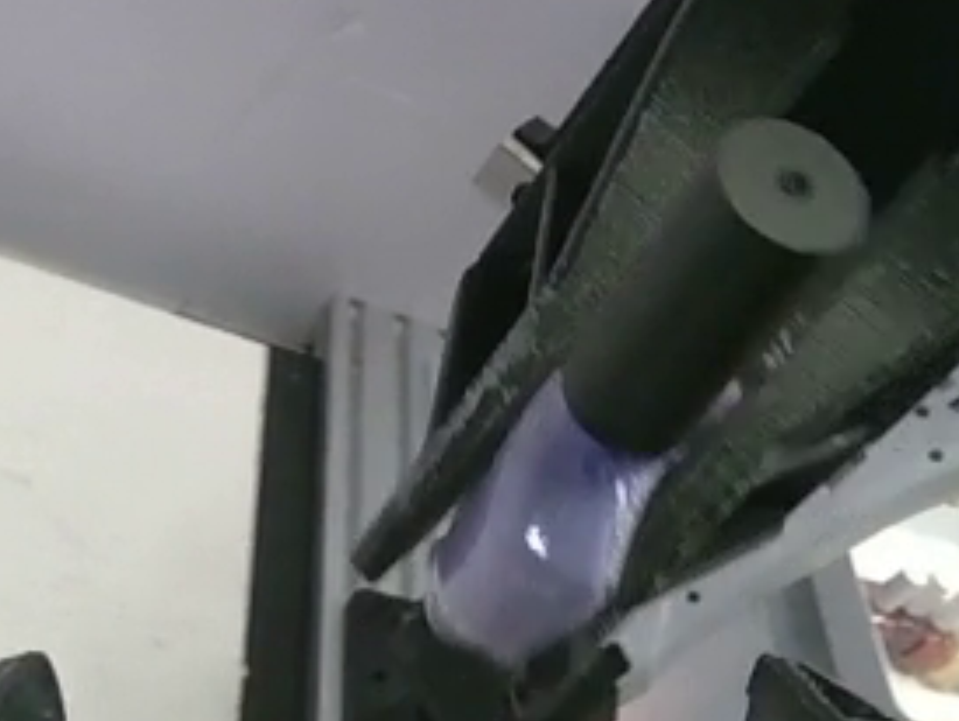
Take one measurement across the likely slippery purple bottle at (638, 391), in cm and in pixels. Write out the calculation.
Real size ≈ 1.4 cm
Edges: (574, 346), (691, 429)
Apparent size = √((691 - 574)² + (429 - 346)²) = 143 px
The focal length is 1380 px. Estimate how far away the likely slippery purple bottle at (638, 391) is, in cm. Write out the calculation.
Depth = focal length × real size / apparent size = 1380 × 1.4 / 143 = 13.5 cm
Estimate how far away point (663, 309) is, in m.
0.125
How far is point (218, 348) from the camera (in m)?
0.737
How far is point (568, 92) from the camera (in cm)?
69.4
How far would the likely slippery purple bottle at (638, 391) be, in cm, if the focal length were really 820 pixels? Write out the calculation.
Depth = focal length × real size / apparent size = 820 × 1.4 / 143 = 8.0 cm
